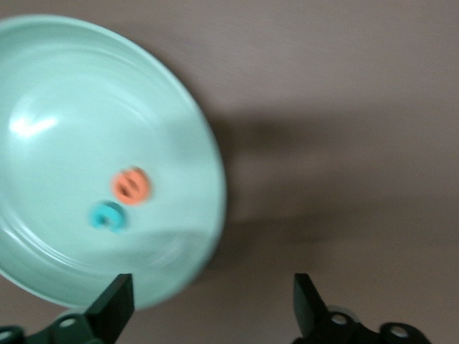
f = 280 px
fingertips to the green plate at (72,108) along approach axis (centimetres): 2.8
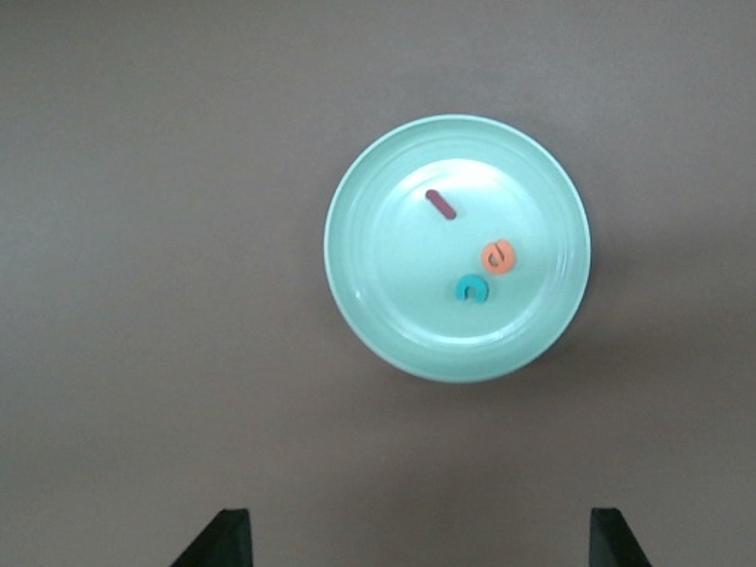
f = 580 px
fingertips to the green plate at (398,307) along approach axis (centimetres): 29.2
